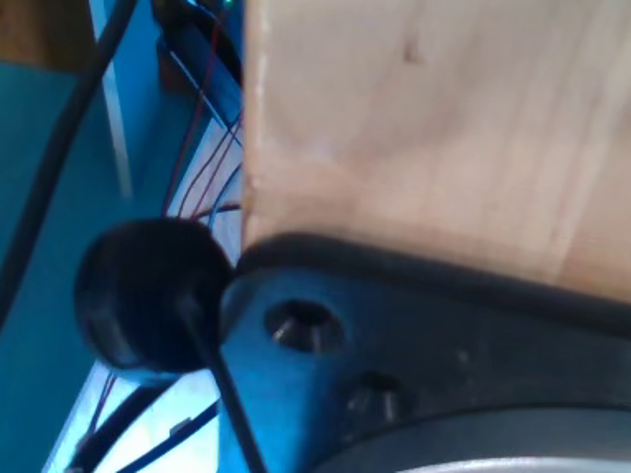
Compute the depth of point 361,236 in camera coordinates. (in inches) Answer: 4.9 in
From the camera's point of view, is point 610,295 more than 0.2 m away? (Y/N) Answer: N
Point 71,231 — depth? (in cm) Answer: 105.5 cm
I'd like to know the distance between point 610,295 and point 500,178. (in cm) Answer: 2.2 cm
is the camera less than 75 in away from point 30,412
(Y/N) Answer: Y
